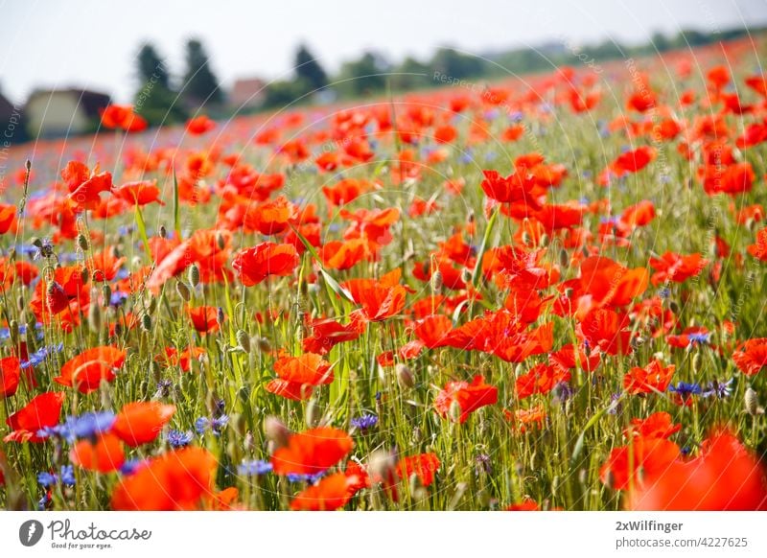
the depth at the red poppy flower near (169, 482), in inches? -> 25.1 in
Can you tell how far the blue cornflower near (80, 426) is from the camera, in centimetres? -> 67.2 cm
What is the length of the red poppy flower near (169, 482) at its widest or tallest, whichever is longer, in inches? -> 2.6 in
